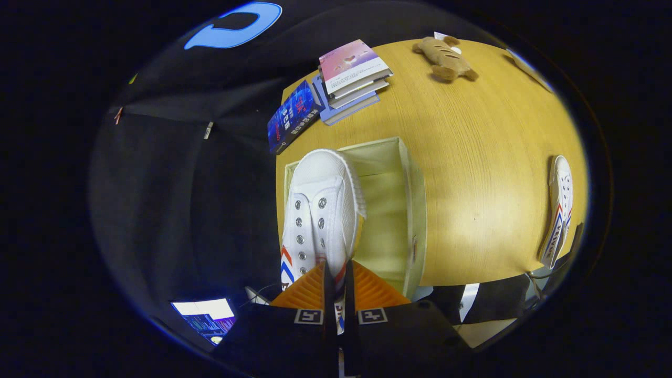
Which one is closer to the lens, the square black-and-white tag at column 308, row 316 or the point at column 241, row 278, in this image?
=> The square black-and-white tag at column 308, row 316
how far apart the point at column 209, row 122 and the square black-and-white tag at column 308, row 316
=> 112.2 cm
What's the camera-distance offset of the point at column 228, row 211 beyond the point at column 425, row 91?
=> 47.0 cm
